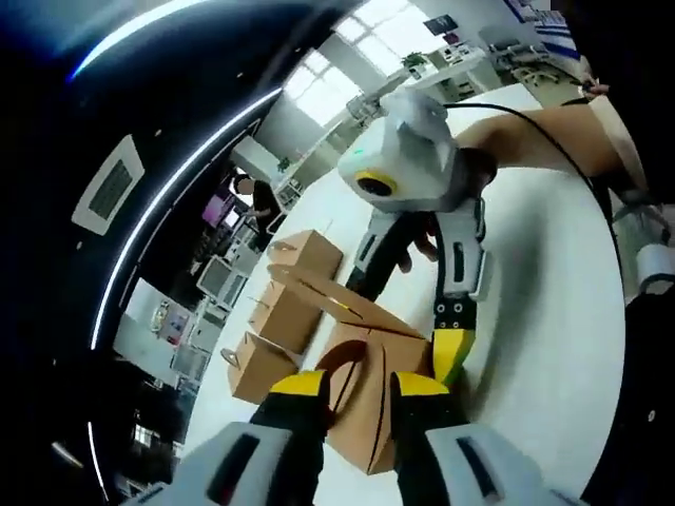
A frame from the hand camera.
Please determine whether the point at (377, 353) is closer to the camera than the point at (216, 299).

yep

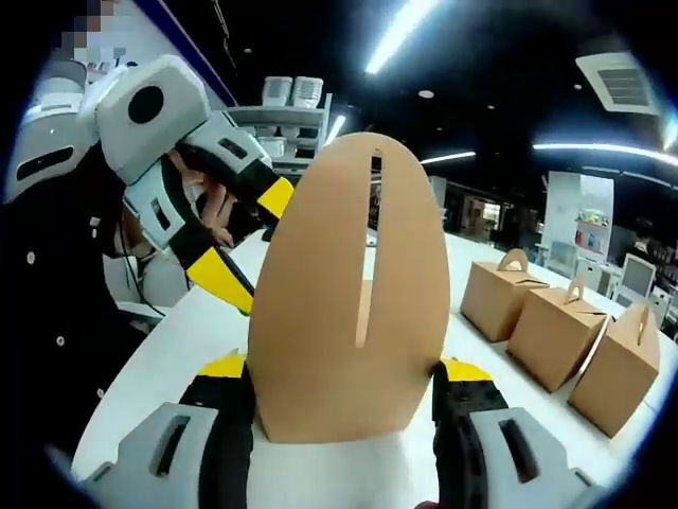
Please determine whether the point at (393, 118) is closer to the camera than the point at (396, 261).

nope

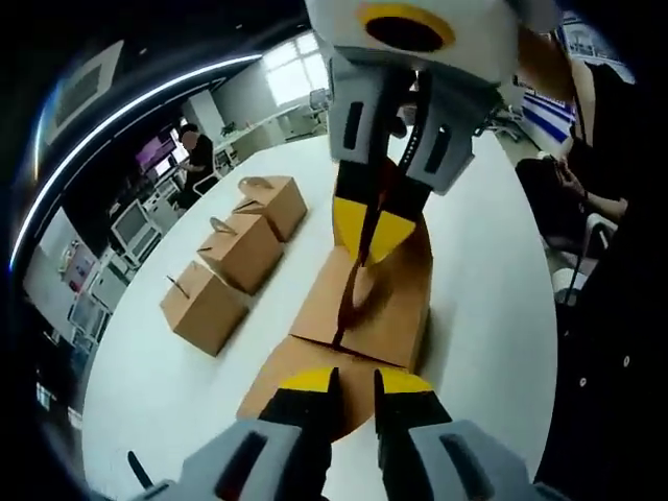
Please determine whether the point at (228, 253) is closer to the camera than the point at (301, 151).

yep

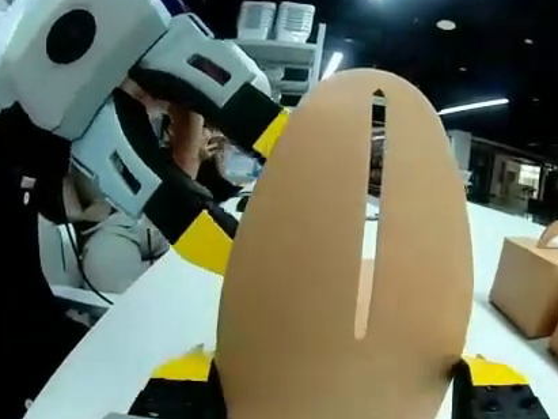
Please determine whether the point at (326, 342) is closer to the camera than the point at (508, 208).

yep

